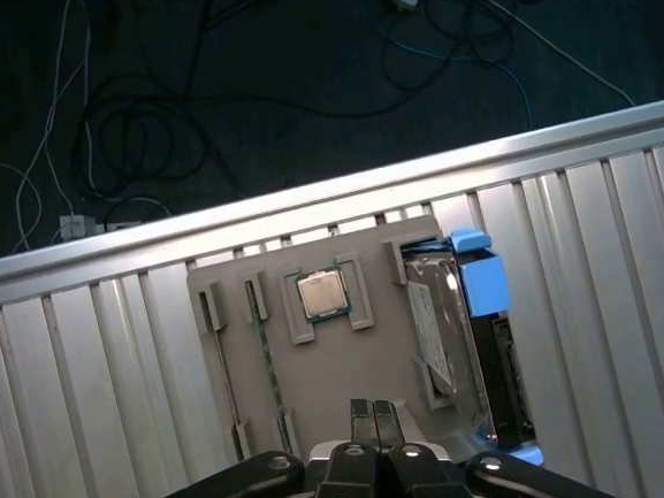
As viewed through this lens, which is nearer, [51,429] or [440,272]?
[440,272]

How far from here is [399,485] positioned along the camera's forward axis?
10.3cm

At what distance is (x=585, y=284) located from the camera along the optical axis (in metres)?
0.378

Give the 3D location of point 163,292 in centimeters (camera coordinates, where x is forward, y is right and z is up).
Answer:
(37.2, -13.6, -3.6)

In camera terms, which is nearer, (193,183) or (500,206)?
(500,206)

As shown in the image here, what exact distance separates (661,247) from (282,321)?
0.327 meters

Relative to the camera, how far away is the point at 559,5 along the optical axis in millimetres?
1235

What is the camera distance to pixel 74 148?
121.8cm

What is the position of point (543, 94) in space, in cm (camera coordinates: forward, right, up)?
(122.6, 58.1, 42.3)

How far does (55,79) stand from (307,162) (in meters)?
0.714

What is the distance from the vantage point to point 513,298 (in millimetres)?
376

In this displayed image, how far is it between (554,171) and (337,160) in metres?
0.863

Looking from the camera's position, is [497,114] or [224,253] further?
[497,114]

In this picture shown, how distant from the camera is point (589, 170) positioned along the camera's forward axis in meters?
0.380

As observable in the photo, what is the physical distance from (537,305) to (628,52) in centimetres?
123.0

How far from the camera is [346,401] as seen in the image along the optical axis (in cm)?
36.3

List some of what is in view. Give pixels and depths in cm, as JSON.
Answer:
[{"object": "tray", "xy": [330, 367], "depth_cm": 36.4}, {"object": "disk", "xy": [433, 321], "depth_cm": 28.1}]

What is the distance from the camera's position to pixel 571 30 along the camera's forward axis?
48.53 inches
